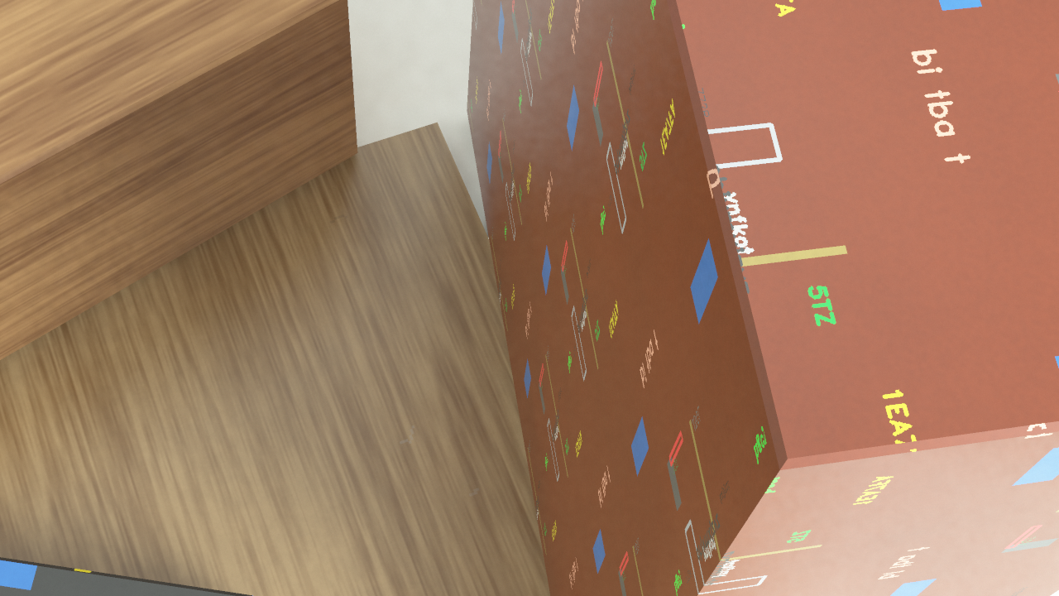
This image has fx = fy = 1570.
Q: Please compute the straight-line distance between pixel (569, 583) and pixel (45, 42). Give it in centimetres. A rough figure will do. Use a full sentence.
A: Measured in 3D, the distance from pixel (569, 583) to pixel (45, 42) is 15 cm.
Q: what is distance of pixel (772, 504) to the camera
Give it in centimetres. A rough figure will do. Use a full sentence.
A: The scene depth at pixel (772, 504) is 16 cm.
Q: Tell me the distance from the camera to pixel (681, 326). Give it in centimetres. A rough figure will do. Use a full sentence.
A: Measured from the camera, pixel (681, 326) is 19 cm away.
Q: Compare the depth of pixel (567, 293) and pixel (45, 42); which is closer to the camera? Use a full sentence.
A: Out of pixel (567, 293) and pixel (45, 42), closest to the camera is pixel (567, 293).
